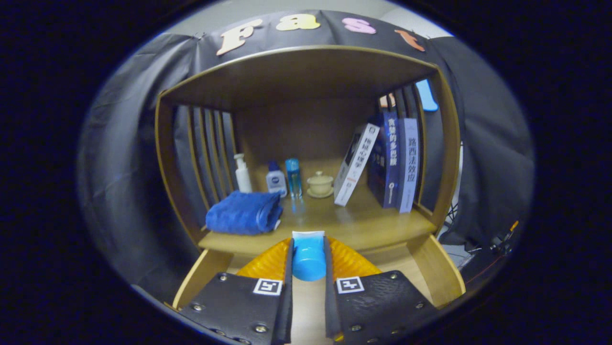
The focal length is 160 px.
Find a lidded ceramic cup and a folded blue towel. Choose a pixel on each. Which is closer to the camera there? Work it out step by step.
Lidded ceramic cup: at (320, 184), depth: about 45.0 cm
Folded blue towel: at (244, 213), depth: about 30.0 cm
Comparison: 30.0 < 45.0
Answer: folded blue towel
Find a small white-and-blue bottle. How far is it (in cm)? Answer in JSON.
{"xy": [276, 179], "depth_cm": 48.8}
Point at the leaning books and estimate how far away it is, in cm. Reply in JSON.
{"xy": [382, 160], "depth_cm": 35.1}
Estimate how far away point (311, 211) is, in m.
0.403
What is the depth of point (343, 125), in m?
0.501
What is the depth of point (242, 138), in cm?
51.5
